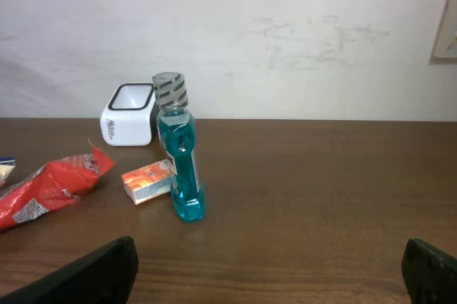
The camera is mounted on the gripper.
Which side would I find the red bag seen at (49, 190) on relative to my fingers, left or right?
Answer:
Left
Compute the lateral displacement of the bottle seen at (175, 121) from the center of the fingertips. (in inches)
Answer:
Left 3.8 in
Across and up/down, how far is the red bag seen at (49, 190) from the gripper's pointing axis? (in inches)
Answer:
Left 10.9 in, down 4.6 in
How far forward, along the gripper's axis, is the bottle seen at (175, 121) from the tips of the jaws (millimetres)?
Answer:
194 mm
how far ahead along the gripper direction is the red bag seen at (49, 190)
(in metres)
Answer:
0.217 m
